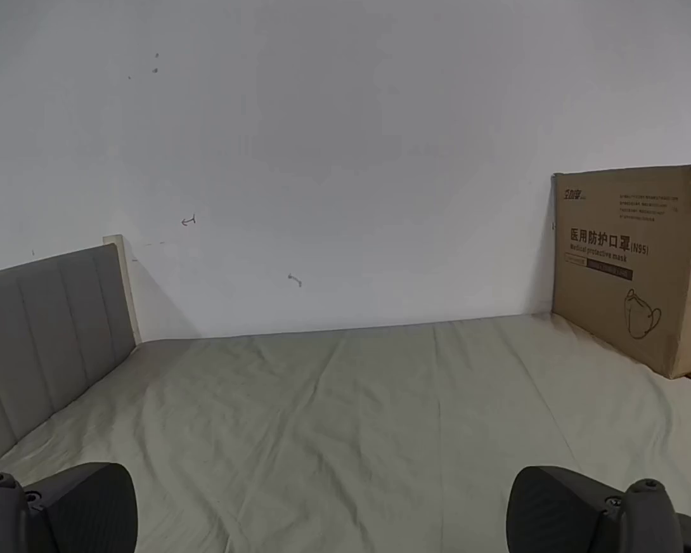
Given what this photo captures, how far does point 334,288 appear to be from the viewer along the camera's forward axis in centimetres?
115.8

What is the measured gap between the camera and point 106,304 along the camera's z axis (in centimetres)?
92.9

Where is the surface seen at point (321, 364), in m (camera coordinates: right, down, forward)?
(-0.060, 0.220, 0.877)

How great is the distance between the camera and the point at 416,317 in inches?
46.90

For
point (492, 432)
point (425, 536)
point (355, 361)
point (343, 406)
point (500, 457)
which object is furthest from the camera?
point (355, 361)

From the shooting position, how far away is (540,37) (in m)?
1.016

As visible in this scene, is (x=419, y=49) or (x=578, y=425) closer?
(x=578, y=425)

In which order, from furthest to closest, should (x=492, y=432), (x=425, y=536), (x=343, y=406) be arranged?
1. (x=343, y=406)
2. (x=492, y=432)
3. (x=425, y=536)

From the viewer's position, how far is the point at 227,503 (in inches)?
16.25

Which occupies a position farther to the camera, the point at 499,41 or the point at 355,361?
the point at 499,41

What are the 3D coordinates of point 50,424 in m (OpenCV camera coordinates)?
(-0.649, 0.320, 0.569)

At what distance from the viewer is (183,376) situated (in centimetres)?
83.3

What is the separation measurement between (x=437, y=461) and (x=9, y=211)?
1675 mm

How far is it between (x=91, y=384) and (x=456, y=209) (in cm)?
122.4

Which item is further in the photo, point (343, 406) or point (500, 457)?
point (343, 406)

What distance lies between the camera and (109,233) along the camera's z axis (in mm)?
1075

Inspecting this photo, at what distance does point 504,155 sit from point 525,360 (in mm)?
683

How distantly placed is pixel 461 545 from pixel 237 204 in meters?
1.051

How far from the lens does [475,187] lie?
3.684 ft

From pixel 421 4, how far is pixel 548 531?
1368 mm

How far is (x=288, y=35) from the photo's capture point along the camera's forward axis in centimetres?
99.5

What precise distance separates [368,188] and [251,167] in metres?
0.370

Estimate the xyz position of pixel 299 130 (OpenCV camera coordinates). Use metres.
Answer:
(-0.138, -0.455, 1.062)
